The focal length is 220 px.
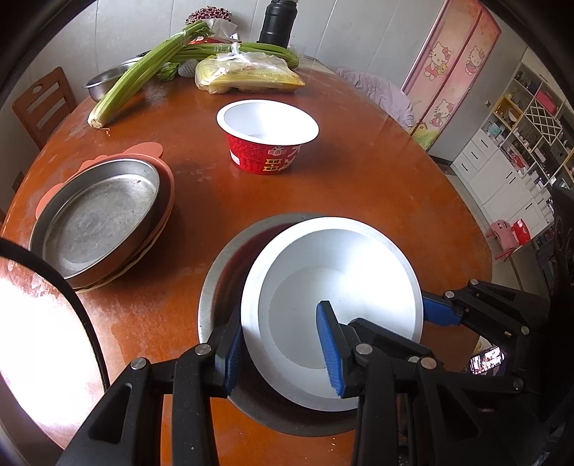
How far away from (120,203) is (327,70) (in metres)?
0.850

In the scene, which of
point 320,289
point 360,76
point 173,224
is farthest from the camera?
point 360,76

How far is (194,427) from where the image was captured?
0.135ft

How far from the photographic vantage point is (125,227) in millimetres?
139

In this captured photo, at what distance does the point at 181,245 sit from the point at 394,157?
1.192 feet

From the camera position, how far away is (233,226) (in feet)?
0.627

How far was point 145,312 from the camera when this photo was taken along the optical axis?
0.451 feet

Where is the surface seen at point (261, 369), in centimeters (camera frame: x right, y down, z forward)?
(-1.0, 5.3, 8.8)

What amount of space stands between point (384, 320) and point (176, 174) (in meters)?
0.237

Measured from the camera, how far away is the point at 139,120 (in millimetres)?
253

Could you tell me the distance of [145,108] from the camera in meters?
0.275

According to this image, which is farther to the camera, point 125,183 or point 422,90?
point 422,90

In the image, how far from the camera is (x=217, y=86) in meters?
0.304

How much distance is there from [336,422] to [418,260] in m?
0.199

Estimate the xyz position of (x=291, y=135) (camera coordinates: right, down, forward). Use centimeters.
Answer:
(0.8, -14.1, 24.4)

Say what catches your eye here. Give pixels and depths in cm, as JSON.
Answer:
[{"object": "pink plate", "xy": [150, 148], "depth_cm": 17.3}, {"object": "steel bowl", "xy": [219, 283], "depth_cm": 11.9}, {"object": "round brown table", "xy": [377, 172], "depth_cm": 28.8}]

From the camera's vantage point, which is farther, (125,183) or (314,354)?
(125,183)

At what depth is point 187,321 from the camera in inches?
5.64
